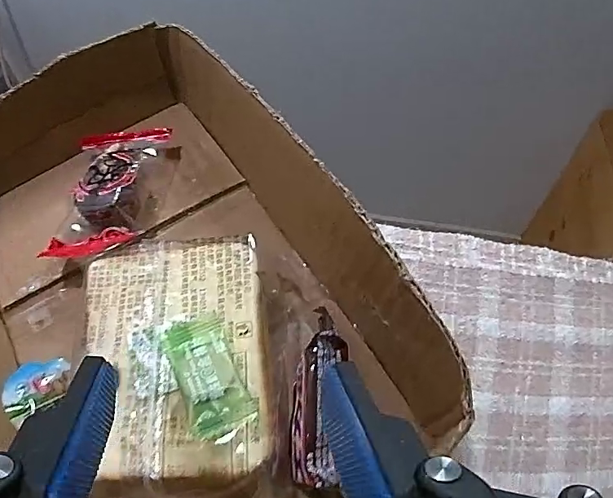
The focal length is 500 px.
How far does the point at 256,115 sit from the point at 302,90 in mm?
530

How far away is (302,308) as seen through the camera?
242 mm

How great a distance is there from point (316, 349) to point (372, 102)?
2.020ft

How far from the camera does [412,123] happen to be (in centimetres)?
77.0

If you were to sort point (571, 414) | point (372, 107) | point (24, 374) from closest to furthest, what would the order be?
1. point (24, 374)
2. point (571, 414)
3. point (372, 107)

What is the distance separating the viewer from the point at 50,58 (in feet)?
2.310

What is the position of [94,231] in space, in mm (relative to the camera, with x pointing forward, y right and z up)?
(250, -112, 9)

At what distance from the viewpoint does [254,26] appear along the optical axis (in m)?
0.639

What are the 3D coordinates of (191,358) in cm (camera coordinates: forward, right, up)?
(18.3, -4.2, -4.1)

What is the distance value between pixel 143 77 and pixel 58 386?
185mm

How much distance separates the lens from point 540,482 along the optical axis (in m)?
0.208

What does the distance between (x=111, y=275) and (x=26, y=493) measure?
6.18 inches

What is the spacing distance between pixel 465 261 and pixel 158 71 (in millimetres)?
209

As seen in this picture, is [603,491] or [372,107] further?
[372,107]

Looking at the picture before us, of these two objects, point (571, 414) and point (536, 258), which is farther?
point (536, 258)

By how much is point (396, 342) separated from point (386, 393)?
0.029 metres

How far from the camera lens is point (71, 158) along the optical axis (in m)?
0.281

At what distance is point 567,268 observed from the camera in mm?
260

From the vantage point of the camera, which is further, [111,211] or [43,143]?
[43,143]

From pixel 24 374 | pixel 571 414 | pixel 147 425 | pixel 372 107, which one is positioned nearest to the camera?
pixel 147 425

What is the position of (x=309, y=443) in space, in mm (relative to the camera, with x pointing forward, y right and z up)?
(177, 3, -72)

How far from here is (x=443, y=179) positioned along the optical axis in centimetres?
87.9

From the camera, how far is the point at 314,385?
0.186 meters
